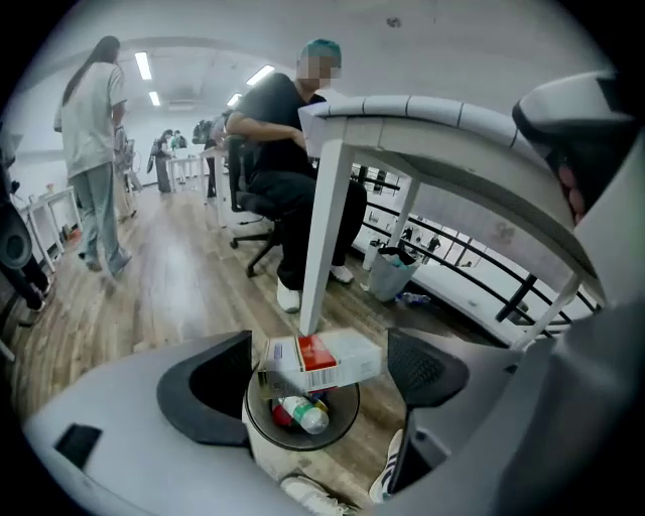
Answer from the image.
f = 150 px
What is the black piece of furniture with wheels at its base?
An office chair
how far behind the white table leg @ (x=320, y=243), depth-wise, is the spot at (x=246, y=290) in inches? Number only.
15.7
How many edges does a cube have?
Twelve
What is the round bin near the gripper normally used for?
It is normally used for holding rubbish until it is emptied.
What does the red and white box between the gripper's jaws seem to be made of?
Cardboard
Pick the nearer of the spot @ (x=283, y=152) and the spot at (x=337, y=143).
spot at (x=337, y=143)
